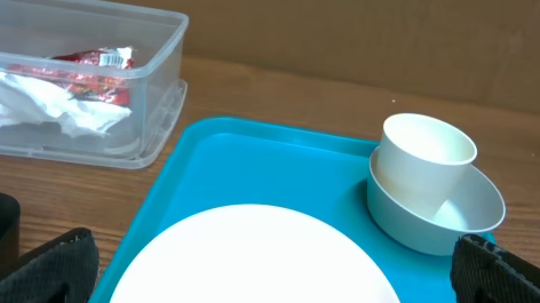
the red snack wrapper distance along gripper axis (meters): 0.23
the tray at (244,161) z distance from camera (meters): 0.39
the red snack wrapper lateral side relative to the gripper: left
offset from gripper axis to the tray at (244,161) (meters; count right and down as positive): -0.03, 0.14
